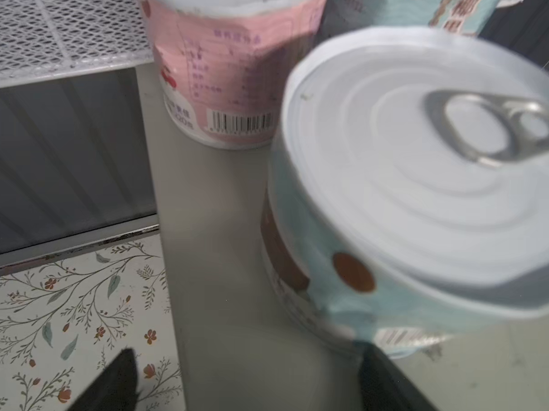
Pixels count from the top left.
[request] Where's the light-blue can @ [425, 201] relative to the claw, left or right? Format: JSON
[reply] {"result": "right"}
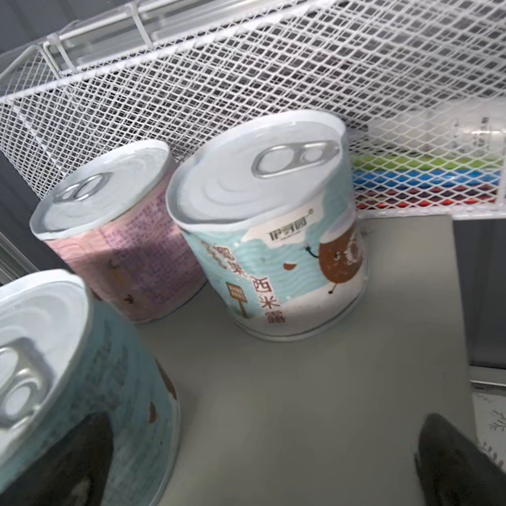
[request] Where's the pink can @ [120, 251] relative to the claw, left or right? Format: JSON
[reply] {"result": "left"}
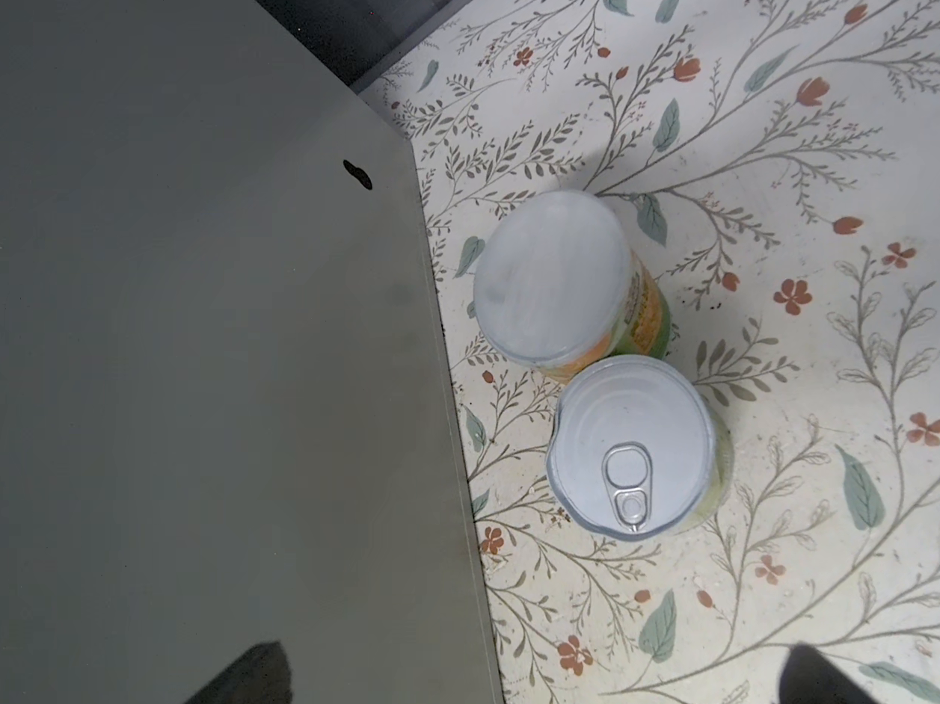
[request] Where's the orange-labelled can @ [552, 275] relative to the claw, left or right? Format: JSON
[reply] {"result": "right"}
